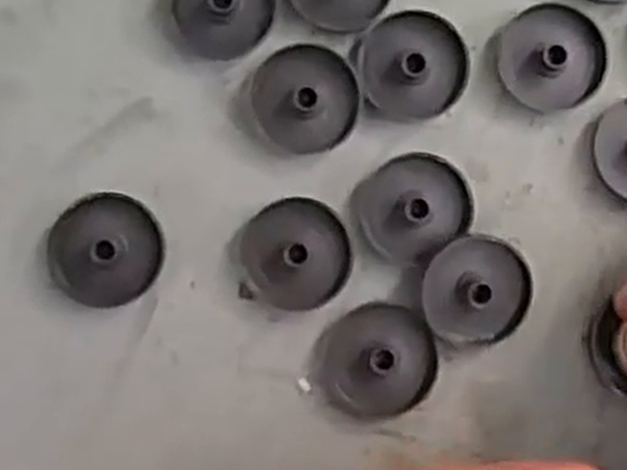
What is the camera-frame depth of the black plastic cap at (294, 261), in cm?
28.8
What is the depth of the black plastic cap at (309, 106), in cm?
29.0
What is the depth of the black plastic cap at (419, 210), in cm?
29.0
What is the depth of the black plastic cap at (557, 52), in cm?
29.4
